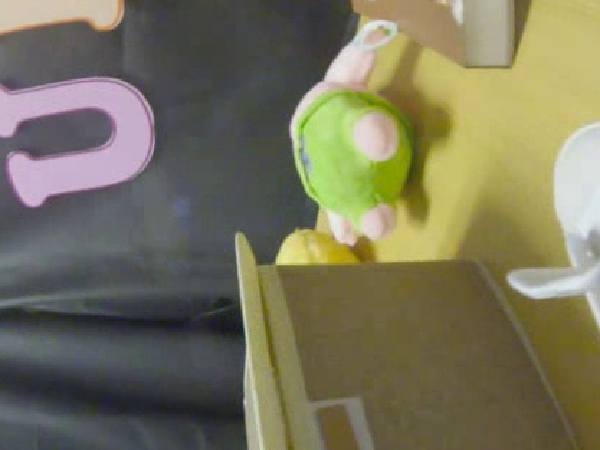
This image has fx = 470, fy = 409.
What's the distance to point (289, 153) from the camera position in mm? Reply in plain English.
That's 875 mm.
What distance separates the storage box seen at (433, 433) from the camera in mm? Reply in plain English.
Maybe 195 mm.
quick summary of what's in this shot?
A green and pink plush toy lies near cardboard boxes and a yellow item, with a black surface and pastel letter shapes on the left and a white object on the right.
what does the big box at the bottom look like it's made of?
It looks like cardboard.
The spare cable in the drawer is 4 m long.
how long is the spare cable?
The spare cable is 4 m long.
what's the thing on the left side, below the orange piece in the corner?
a pink letter U
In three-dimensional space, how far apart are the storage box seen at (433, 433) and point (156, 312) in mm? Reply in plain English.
About 977 mm, straight-line.
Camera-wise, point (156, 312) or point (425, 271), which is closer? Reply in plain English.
The nearer one is point (425, 271).
